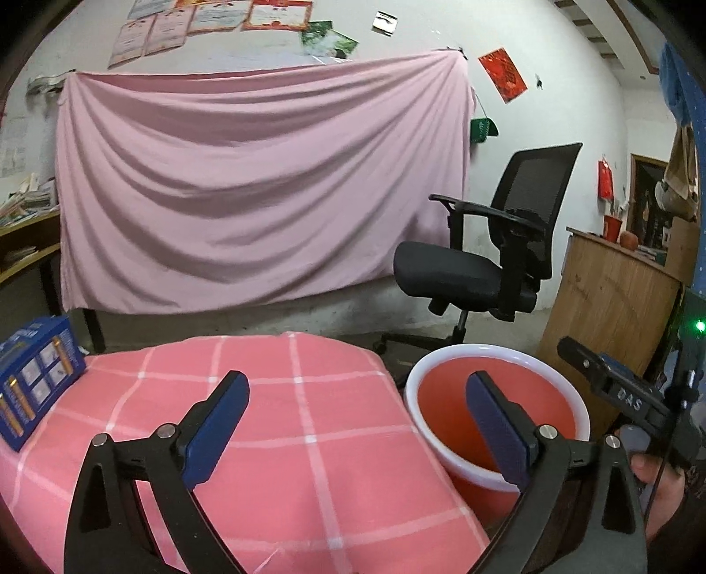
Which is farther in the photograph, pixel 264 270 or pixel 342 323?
pixel 342 323

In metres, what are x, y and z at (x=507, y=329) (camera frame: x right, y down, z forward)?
(0.942, 0.192, 1.471)

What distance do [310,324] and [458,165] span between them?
1.008 metres

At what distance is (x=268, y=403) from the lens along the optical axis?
0.839 feet

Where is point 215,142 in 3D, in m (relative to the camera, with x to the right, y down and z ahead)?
(-0.507, -0.571, 0.782)

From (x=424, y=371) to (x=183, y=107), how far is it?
1109 mm

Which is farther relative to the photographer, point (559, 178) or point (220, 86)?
point (220, 86)

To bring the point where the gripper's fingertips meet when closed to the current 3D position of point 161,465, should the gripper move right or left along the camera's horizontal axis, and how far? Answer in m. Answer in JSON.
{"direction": "left", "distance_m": 0.051}

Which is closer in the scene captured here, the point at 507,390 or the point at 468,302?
the point at 507,390

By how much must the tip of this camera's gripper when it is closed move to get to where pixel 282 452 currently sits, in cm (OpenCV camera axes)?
(-6.0, 9.5, 6.6)

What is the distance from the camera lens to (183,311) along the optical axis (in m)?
0.924

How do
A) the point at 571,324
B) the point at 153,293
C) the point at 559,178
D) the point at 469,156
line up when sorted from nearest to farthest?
the point at 559,178, the point at 571,324, the point at 153,293, the point at 469,156

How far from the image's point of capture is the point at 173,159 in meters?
0.727

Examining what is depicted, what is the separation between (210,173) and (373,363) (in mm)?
880

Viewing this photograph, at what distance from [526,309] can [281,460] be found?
28.58 inches

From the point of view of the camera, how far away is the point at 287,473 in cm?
17.4

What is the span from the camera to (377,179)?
1.016 metres

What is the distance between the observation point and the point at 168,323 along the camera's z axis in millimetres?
1001

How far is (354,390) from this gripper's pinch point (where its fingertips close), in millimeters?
174

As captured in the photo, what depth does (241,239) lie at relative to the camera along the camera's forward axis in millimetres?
933

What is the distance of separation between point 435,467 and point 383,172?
3.443ft

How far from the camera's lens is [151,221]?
76.7 centimetres

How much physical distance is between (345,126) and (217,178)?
523 mm

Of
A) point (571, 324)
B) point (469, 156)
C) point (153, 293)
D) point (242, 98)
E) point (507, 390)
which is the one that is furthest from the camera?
point (469, 156)

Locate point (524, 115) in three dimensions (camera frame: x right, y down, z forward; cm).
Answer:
(104.1, -111.3, 112.4)

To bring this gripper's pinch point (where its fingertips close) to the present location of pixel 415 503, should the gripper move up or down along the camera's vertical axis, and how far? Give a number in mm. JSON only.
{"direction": "down", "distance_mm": 117}

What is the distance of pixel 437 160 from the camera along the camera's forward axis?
104.5cm
